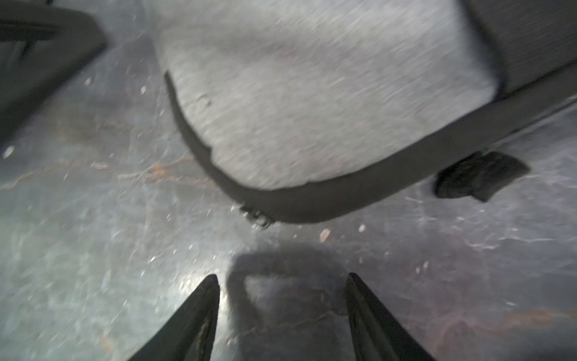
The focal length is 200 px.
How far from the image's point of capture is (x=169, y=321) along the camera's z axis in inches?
2.70

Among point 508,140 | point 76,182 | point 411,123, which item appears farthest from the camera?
point 76,182

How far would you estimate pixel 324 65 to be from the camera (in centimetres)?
8.7

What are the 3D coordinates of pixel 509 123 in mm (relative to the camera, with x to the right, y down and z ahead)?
(85, -19, 76)

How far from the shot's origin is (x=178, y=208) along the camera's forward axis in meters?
0.120

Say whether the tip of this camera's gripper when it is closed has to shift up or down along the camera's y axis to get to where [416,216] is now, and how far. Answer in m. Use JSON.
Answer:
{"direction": "up", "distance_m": 0.032}

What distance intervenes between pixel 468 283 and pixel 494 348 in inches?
0.98

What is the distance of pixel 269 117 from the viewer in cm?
8.4

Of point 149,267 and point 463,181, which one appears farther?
point 149,267

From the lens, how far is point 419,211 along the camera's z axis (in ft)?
0.335

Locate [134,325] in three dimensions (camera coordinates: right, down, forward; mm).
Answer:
(-82, 75, 110)

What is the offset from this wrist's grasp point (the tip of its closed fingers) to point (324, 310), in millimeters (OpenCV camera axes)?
(19, 10, 4)

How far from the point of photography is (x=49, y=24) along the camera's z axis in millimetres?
90

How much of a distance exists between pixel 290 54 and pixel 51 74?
10.2 cm

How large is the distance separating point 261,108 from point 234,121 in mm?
12

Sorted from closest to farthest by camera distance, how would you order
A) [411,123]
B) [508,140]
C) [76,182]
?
[411,123] → [508,140] → [76,182]

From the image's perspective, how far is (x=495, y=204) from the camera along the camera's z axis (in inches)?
3.86

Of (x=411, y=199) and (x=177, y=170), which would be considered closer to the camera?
(x=411, y=199)

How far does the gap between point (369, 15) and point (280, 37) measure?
39 millimetres

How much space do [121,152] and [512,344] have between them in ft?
0.741

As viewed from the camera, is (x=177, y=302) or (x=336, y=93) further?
(x=177, y=302)

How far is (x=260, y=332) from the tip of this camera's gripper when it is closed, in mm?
25

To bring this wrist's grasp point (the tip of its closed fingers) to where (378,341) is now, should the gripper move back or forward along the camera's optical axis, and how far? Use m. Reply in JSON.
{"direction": "back", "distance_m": 0.029}

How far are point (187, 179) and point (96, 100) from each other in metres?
0.094

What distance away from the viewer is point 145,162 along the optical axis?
0.423 ft

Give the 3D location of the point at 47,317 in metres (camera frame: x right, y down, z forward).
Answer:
(-0.138, 0.076, 0.117)

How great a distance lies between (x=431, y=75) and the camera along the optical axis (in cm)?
7.9
